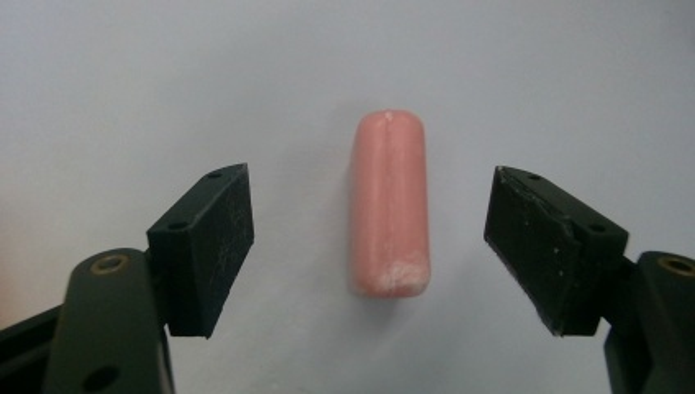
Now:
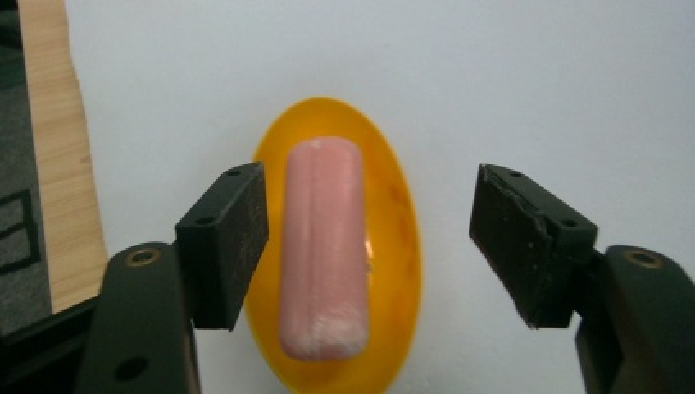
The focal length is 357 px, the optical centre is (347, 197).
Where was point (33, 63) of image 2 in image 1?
out of view
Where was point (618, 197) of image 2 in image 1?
[282, 166]
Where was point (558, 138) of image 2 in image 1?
[212, 116]
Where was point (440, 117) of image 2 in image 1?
[68, 131]
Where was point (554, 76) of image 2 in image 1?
[208, 41]
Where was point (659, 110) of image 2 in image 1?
[327, 50]
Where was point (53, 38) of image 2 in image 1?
out of view
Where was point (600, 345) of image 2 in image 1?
on the gripper
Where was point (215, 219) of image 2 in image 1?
on the gripper
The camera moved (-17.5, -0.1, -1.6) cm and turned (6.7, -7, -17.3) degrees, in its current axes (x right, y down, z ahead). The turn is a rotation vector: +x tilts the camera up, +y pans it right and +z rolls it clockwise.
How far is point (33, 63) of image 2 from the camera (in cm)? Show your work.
In image 1: out of view, so can't triangulate
Depth by eye ≈ 23.0 cm
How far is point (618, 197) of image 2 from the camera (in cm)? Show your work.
In image 1: (282, 166)
Lens distortion: small
Corrected for the turn = (282, 166) rotated by (-6.7, 7, 17.3) degrees = (332, 196)
Disparity in x = 332 − 618 = -286 px
Pixels from centre = 332 − 347 = -15 px
Depth = (focal length × move right − pixels from centre × move ahead) ÷ disparity = (357 × (-17.5) − (-15) × (-1.6)) ÷ (-286) = (-6247.5 − 24) ÷ (-286) = -6271.5 ÷ (-286) = 21.9 cm
